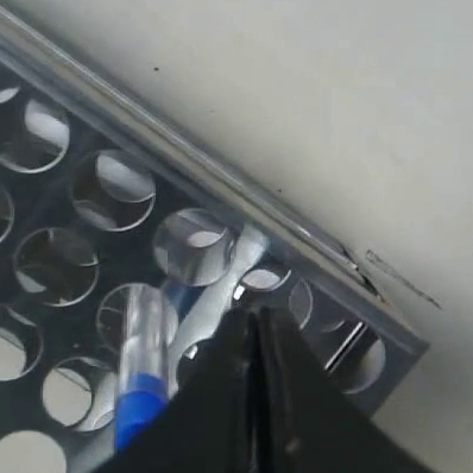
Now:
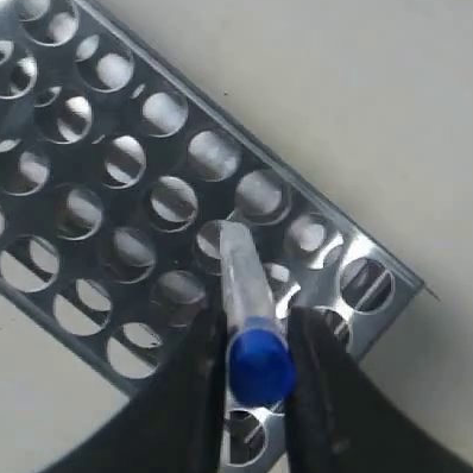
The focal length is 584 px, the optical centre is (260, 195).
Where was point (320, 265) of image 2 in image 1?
hidden
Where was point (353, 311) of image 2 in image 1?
hidden
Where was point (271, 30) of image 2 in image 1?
out of view
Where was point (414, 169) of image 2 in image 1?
[405, 155]
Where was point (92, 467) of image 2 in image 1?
on the gripper
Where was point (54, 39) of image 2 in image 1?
out of view
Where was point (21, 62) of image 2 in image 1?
out of view
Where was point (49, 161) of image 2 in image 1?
out of view
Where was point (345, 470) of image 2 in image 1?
on the gripper
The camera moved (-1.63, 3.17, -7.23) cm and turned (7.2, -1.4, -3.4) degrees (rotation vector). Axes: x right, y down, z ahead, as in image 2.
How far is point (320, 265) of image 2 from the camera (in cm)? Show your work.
Same point in image 1: hidden, so can't triangulate
Depth by eye ~ 22.7 cm
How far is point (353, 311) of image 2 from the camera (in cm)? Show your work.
Same point in image 1: hidden, so can't triangulate
Depth by eye ~ 22.7 cm
